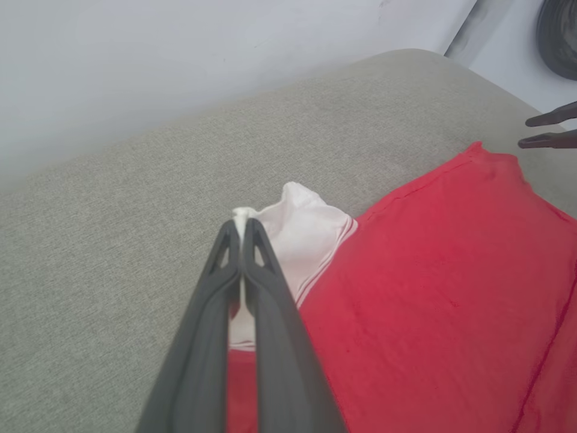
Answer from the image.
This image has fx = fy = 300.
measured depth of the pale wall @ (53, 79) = 355 mm
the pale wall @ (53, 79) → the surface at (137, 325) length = 369 mm
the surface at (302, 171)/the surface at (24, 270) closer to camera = The surface at (24, 270)
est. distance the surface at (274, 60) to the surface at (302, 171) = 376 mm
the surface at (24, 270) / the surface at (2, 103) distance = 277 mm
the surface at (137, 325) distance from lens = 211 mm
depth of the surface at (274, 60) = 590 mm
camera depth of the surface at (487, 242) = 317 mm
